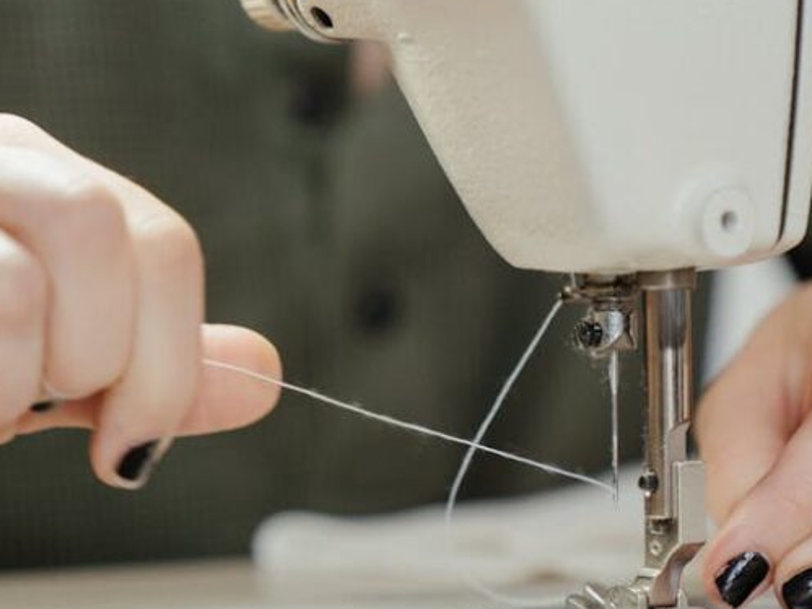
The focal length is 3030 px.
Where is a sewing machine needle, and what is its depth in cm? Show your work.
Location: (614, 424)
Opposite edges: (612, 354), (615, 507)
Size in pixels = √((615 - 612)² + (507 - 354)²) = 153 px
True size ≈ 2.7 cm
Distance from the camera = focal length · true size / size in pixels = 3030 · 2.7 / 153 = 53.5 cm
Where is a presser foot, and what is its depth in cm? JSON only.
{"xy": [643, 598], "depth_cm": 51.3}
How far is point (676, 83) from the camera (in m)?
0.492
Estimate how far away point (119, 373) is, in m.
0.471
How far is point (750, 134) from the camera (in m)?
0.503
